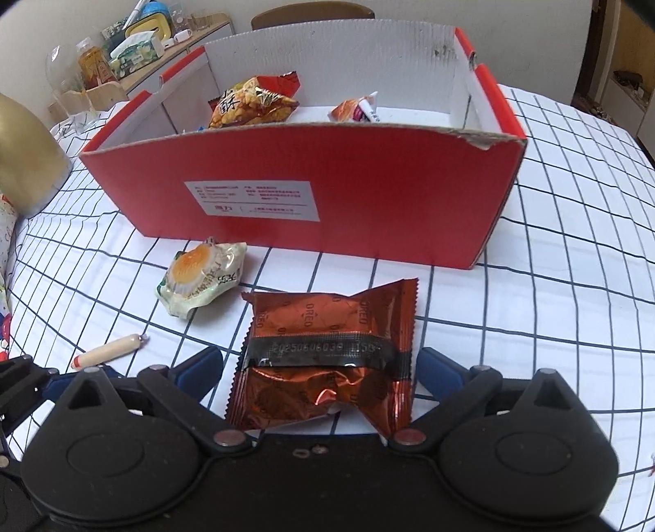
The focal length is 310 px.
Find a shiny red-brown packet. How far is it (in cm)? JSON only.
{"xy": [315, 351], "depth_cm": 12.9}
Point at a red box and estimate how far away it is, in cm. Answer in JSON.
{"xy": [412, 187], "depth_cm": 13.3}
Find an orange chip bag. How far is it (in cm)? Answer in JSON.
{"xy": [253, 100], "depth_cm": 22.7}
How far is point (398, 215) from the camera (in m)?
0.154
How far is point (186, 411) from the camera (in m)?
0.064
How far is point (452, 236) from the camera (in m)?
0.158
